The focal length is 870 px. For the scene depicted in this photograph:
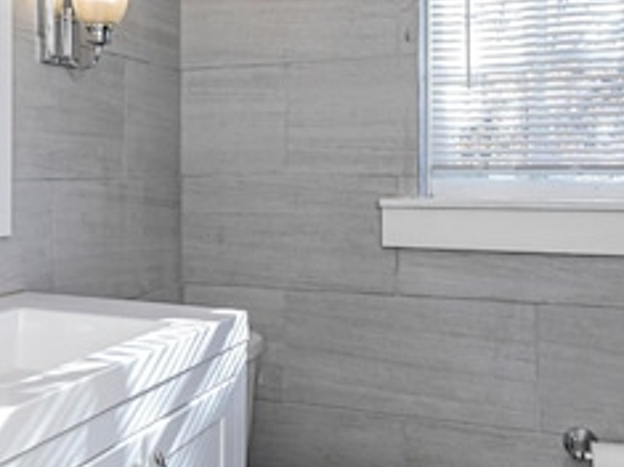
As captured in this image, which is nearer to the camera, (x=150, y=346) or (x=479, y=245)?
(x=150, y=346)

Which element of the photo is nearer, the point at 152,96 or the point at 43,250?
the point at 43,250

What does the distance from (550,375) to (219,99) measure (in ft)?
3.78

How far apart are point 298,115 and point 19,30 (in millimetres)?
855

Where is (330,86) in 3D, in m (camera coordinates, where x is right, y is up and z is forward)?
(0.04, 0.40, 2.39)

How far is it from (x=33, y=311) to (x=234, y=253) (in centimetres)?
92

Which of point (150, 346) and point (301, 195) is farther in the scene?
point (301, 195)

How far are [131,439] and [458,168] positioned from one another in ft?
4.52

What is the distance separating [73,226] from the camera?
79.4 inches

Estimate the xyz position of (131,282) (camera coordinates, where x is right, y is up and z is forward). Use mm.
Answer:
(-482, -130, 2261)

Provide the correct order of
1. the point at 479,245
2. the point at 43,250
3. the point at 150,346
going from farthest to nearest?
the point at 479,245 → the point at 43,250 → the point at 150,346

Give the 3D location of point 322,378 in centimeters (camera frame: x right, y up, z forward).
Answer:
(2, -40, 241)

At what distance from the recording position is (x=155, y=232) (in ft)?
7.86

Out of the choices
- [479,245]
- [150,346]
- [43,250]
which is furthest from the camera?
[479,245]

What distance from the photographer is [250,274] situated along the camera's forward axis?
2.47 metres

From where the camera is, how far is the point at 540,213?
2.21 metres

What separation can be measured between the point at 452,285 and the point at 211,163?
76 centimetres

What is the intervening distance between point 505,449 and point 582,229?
580 millimetres

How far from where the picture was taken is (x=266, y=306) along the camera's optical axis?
2.46 meters

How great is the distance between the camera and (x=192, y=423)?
1.45 m

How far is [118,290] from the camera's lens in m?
2.20

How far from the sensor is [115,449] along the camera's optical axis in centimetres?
117

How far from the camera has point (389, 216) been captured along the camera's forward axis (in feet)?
7.63
